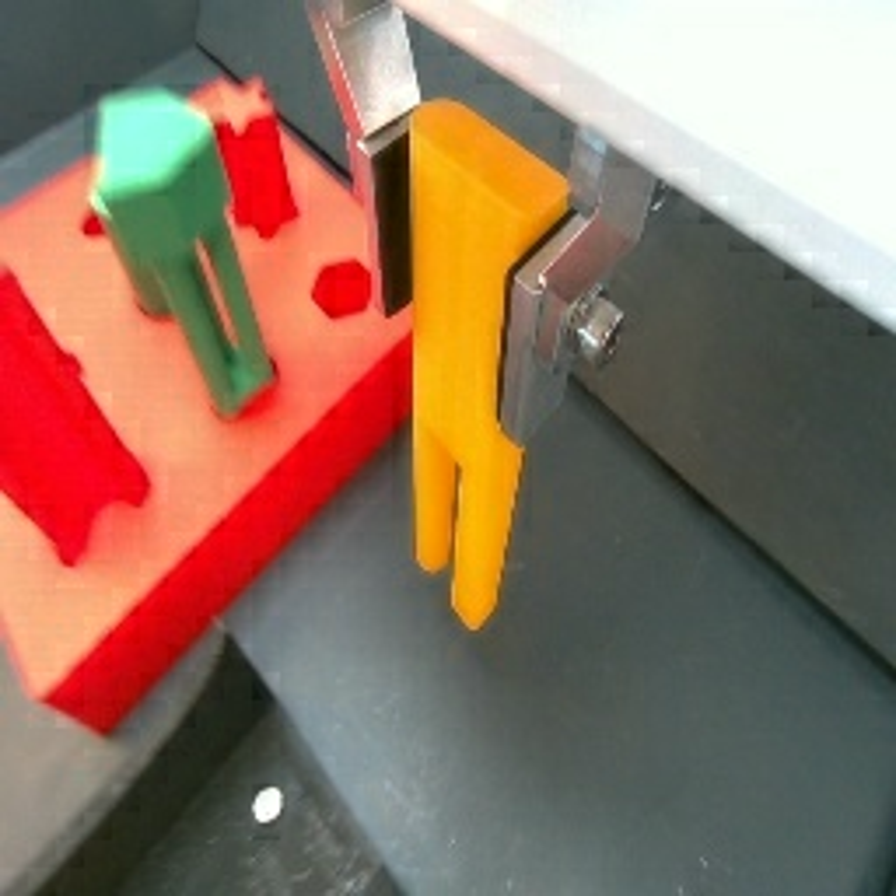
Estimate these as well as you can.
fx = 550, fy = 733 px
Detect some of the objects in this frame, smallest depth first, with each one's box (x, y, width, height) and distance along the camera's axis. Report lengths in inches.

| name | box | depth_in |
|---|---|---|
| green plastic peg | [91, 88, 185, 328] | 7.1 |
| red block with holes | [0, 140, 410, 592] | 8.5 |

